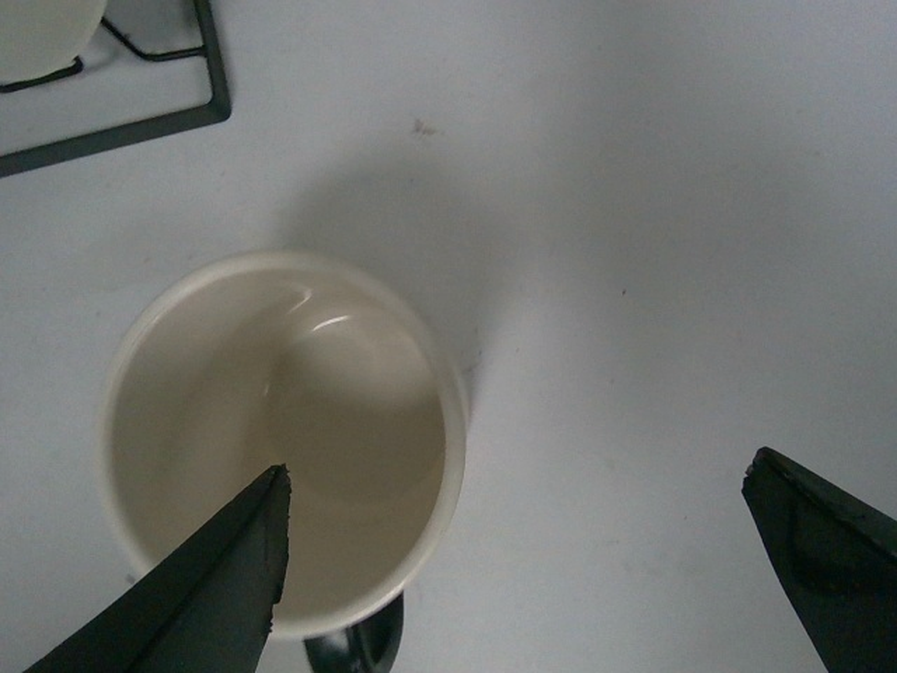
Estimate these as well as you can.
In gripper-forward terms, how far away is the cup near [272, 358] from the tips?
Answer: 11.0 centimetres
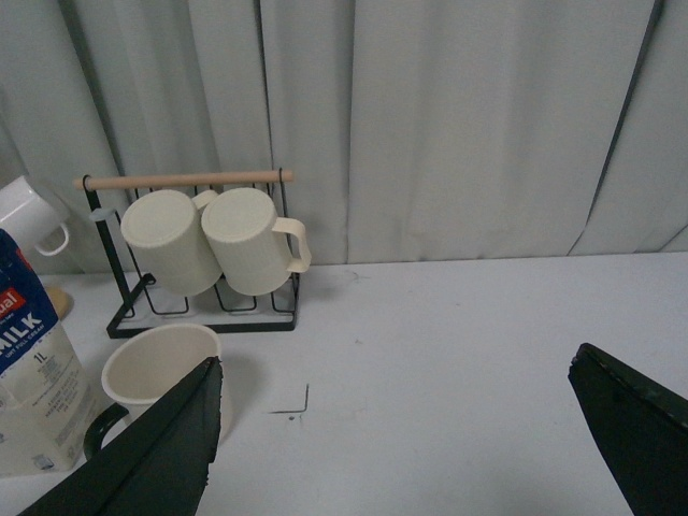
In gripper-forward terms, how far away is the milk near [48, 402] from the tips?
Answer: 15.4 centimetres
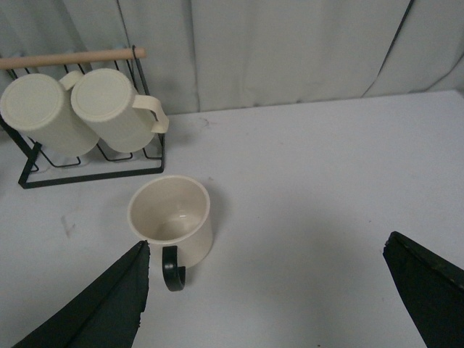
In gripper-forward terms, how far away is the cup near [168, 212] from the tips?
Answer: 24.8 centimetres
